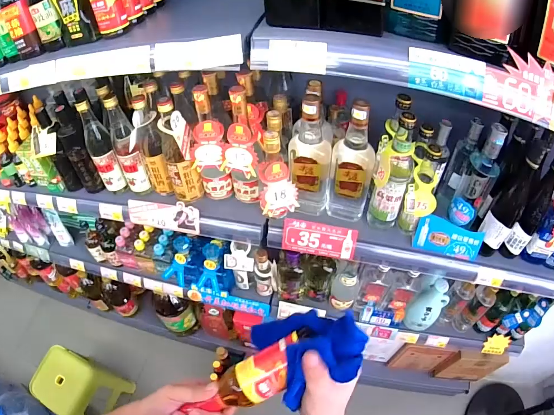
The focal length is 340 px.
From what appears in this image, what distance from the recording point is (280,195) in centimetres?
65.8

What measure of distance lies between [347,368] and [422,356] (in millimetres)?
986

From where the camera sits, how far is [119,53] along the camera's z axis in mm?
459

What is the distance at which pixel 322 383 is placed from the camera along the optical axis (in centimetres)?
30.6

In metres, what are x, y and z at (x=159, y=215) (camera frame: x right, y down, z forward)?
(-0.266, 0.015, 0.746)

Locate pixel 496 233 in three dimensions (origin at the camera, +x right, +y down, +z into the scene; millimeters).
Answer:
(449, 38, 590)

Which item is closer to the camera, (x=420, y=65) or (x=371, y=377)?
(x=420, y=65)

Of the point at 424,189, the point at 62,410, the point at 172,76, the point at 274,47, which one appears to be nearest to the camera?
the point at 274,47

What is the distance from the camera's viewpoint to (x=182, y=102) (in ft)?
2.25

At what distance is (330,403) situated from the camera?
31.3cm

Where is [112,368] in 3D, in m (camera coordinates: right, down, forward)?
(-0.758, 0.752, 1.339)

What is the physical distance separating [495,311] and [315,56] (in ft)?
2.84

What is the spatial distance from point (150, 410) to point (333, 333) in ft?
0.77

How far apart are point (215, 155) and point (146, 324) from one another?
1.05 metres

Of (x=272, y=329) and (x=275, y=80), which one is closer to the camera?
(x=272, y=329)

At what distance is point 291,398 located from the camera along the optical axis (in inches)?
12.54

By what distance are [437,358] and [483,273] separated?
594mm

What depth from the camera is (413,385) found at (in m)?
1.26

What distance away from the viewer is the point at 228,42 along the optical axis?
0.41 m

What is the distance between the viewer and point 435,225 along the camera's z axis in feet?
2.09

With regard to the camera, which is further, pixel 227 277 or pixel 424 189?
pixel 227 277

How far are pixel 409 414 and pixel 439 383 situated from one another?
0.31 meters

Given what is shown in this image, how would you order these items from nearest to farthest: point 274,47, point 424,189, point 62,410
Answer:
1. point 274,47
2. point 424,189
3. point 62,410
